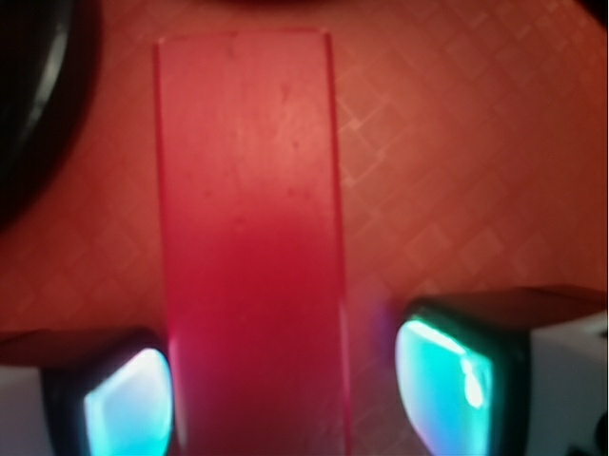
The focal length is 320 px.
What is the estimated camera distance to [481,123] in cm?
6.2

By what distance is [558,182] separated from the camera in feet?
0.203

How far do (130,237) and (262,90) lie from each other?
3.8 centimetres

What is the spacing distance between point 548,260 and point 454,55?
4.7cm

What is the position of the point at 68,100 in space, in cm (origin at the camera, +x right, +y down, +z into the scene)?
(-4.7, -2.8, 6.3)

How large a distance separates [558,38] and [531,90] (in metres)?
0.017

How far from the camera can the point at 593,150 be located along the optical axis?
62 mm

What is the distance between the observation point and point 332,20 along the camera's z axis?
6.2cm

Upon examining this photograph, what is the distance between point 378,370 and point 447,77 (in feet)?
0.200

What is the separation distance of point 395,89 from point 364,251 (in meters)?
0.033

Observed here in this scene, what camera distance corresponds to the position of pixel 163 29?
63mm

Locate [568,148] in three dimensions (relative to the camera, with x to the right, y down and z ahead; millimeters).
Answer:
(60, -18, 62)

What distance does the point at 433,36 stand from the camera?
2.43 inches

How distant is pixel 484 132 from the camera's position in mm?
62

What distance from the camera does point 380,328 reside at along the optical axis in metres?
0.062

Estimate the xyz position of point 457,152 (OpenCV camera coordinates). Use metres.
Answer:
(0.034, -0.016, 0.062)

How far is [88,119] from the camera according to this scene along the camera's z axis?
6.3cm
